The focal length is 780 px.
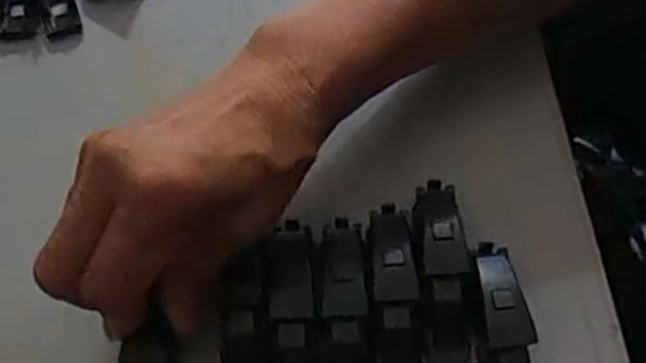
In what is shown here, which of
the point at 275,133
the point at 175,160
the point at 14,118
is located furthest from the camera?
the point at 14,118

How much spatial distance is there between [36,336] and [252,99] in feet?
0.45

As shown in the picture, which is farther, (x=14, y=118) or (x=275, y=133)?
(x=14, y=118)

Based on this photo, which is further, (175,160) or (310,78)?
(310,78)

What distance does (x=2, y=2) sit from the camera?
1.279ft

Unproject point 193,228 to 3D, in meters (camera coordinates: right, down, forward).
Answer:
(-0.044, 0.016, 0.268)

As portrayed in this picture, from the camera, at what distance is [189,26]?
1.290ft

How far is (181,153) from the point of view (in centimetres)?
26.2

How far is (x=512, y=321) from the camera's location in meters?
0.29

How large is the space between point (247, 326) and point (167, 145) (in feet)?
0.27

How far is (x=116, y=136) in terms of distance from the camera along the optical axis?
0.876 feet

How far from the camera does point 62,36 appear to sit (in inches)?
15.18

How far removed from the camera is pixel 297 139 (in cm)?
29.2

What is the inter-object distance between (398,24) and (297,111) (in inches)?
2.19

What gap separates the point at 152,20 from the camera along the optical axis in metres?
0.39

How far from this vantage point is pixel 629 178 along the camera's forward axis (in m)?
0.67

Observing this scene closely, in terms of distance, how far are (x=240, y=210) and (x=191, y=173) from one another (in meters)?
0.03

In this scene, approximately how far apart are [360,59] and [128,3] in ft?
0.49

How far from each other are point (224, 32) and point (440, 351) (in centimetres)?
19.0

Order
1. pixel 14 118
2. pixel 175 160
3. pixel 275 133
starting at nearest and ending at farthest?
pixel 175 160
pixel 275 133
pixel 14 118

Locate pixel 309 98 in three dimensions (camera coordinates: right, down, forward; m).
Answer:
(-0.005, -0.031, 0.294)

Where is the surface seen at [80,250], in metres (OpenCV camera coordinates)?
(-0.083, 0.023, 0.265)
